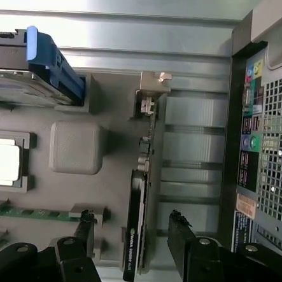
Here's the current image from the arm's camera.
Input: The surface at column 85, row 67 and the gpu at column 134, row 242: distance?
Output: 0.192 meters.
Input: Please compute the straight-line distance between the surface at column 173, row 146 and the surface at column 98, row 14.
Output: 0.170 meters.
Input: Identify the one closer to the camera: the surface at column 199, row 166 or the gpu at column 134, row 242.
Output: The gpu at column 134, row 242.
Input: How much distance separates the camera from the surface at column 173, row 146?
Output: 0.286 meters.
Input: Please tell me the depth of the surface at column 11, row 228 as seen from the camera.
Output: 0.269 meters.
Input: the depth at the surface at column 203, row 122?
Output: 0.286 meters.
